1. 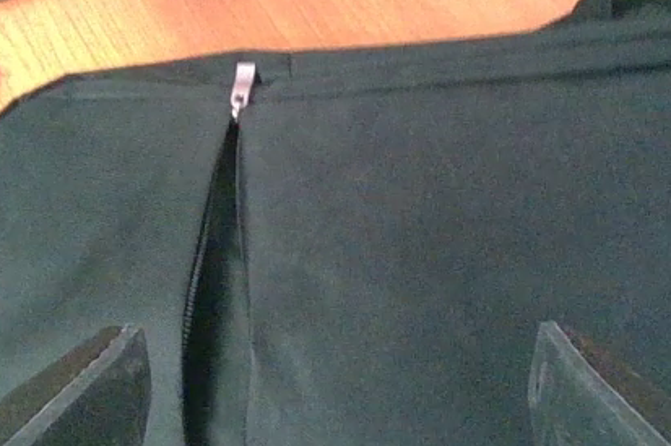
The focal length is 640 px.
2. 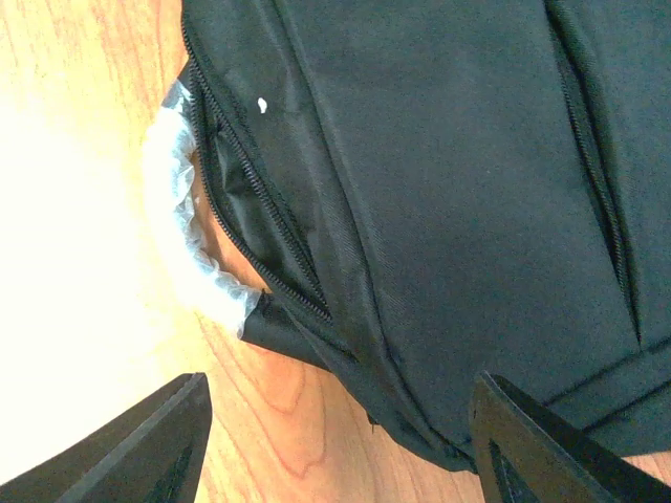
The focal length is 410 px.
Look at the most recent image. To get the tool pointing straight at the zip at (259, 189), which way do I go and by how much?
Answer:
3.2 centimetres to the left, 2.5 centimetres up
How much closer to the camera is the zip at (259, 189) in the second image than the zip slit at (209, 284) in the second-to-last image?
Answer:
6.1 centimetres
